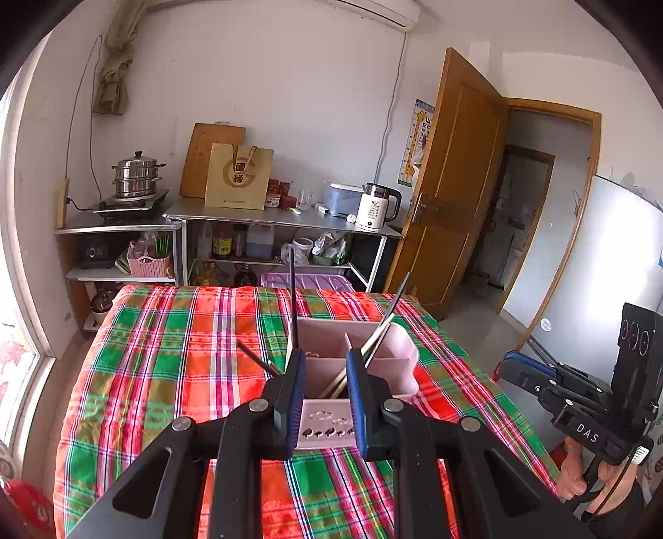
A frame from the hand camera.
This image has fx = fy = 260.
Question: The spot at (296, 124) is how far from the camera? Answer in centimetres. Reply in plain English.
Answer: Seen from the camera, the spot at (296, 124) lies at a depth of 126.5 cm.

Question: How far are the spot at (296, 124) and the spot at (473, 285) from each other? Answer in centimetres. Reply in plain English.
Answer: The direct distance between the spot at (296, 124) and the spot at (473, 285) works out to 302.7 cm.

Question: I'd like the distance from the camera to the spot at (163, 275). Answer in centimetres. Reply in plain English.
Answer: Looking through the camera, the spot at (163, 275) is about 100.2 cm away.

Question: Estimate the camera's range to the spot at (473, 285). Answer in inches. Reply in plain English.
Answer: From the viewpoint of this photo, the spot at (473, 285) is 123.1 in away.

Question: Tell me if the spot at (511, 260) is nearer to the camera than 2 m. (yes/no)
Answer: No

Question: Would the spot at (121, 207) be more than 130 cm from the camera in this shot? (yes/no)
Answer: No

